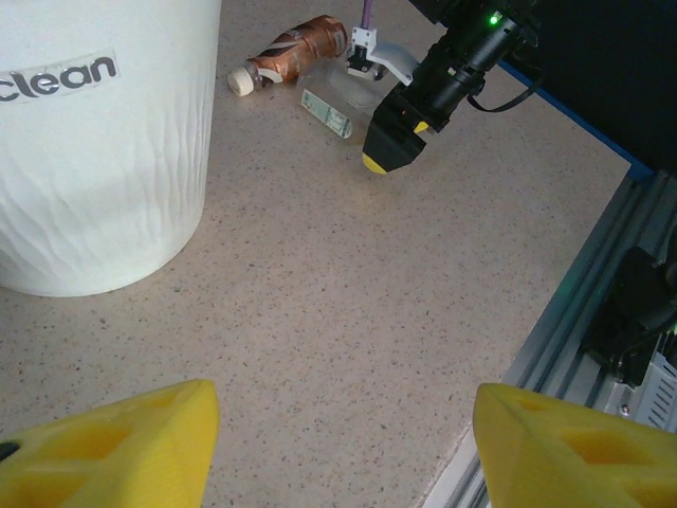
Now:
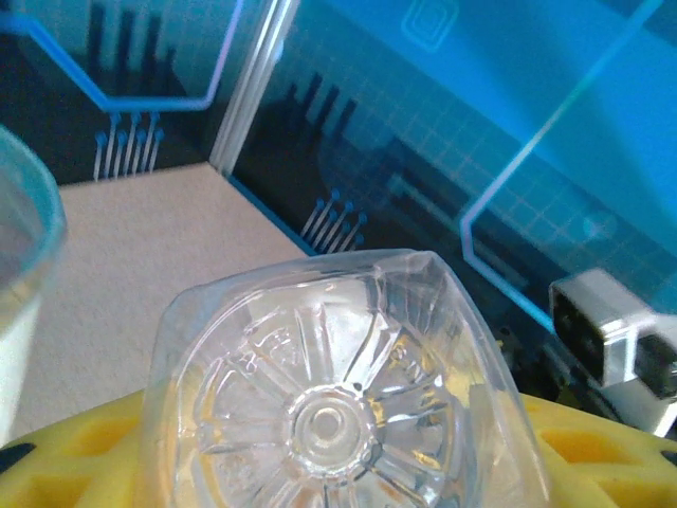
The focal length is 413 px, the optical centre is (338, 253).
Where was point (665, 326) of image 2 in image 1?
moved
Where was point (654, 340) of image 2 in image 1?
moved
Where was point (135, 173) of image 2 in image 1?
out of view
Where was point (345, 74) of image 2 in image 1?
out of view
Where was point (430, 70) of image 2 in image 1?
out of view
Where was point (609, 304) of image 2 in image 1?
moved
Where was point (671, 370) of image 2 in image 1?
moved
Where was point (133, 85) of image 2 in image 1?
out of view
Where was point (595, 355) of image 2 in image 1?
moved
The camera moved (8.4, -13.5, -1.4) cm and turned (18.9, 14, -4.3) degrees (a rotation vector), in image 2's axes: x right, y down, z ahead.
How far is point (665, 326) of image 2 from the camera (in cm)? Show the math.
Same point in image 1: it moved, so can't triangulate
Estimated depth ≈ 16.8 cm
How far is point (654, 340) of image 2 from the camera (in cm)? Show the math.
Same point in image 1: it moved, so can't triangulate
Estimated depth ≈ 16.8 cm
